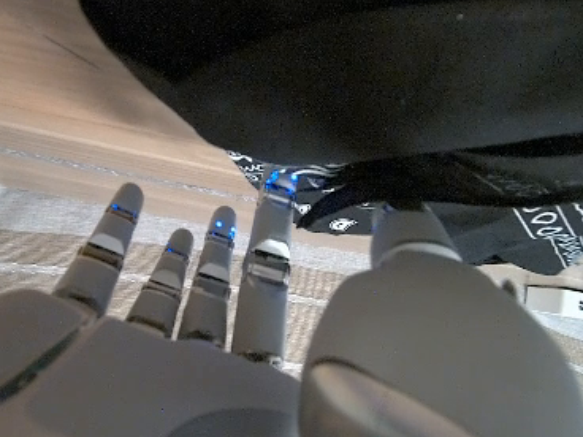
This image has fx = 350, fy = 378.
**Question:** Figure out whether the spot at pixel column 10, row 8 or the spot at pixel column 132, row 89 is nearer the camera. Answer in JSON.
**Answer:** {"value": "spot at pixel column 10, row 8"}

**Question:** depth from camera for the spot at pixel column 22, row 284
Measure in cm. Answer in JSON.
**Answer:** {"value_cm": 49.2}

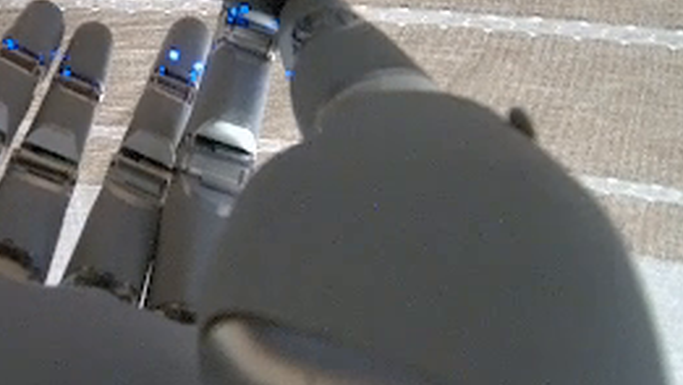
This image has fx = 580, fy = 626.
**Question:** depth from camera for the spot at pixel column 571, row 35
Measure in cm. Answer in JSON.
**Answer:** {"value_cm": 47.8}

